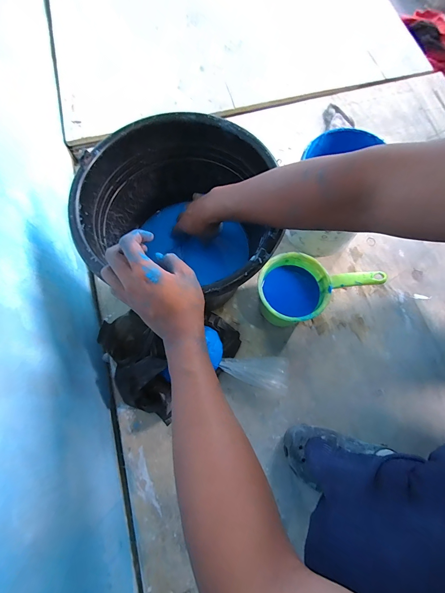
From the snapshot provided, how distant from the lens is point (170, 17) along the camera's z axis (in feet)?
3.082

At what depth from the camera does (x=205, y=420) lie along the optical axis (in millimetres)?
252

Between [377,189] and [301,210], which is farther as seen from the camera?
[301,210]

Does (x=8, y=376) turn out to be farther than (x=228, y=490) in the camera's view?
Yes

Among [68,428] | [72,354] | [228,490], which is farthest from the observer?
[72,354]

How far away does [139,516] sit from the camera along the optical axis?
498mm

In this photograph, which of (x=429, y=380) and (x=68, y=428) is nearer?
(x=68, y=428)

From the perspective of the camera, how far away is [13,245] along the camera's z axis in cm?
42.3

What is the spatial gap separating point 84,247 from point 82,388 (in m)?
0.252

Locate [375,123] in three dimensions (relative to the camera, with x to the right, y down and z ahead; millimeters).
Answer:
(412, -460, 795)

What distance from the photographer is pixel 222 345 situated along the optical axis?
569 mm

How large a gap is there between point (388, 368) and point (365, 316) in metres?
0.119

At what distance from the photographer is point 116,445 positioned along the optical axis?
545mm

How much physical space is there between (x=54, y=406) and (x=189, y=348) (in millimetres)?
245

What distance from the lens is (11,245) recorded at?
1.372 ft

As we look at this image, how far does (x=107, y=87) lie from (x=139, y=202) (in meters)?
0.503

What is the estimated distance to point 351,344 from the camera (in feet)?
2.018

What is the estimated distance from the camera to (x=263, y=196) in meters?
0.365

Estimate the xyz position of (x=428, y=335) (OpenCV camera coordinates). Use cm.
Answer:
(45.0, 8.8, 61.7)

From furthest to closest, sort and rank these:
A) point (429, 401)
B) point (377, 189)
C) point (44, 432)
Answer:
point (429, 401)
point (44, 432)
point (377, 189)

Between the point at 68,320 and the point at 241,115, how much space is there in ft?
2.286

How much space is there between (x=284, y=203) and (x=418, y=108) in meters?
0.765

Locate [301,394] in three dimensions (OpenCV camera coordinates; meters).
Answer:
(0.164, 0.208, 0.580)
